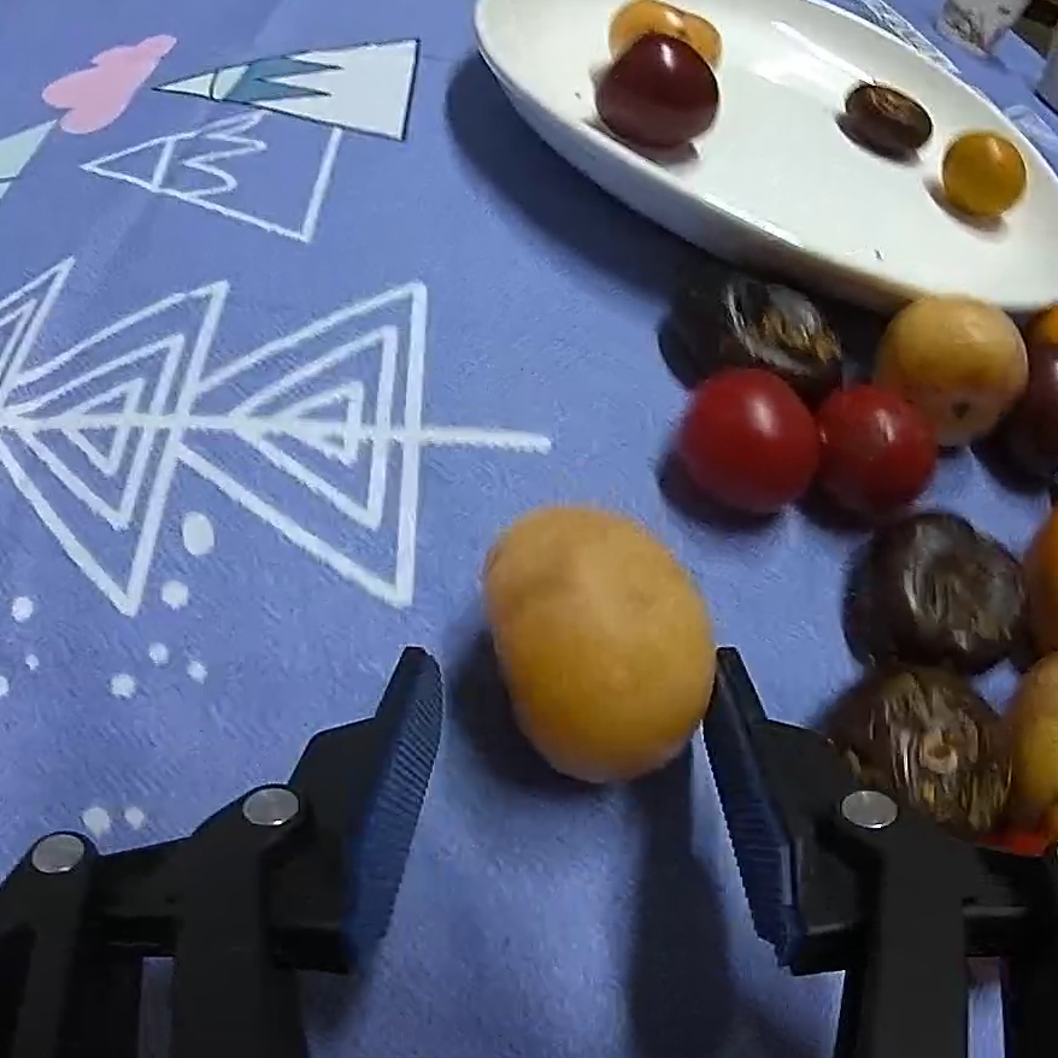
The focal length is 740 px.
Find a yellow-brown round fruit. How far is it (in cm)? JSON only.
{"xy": [598, 642], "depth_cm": 9.8}
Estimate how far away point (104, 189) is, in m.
0.189
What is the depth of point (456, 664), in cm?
13.3
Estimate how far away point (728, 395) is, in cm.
15.2
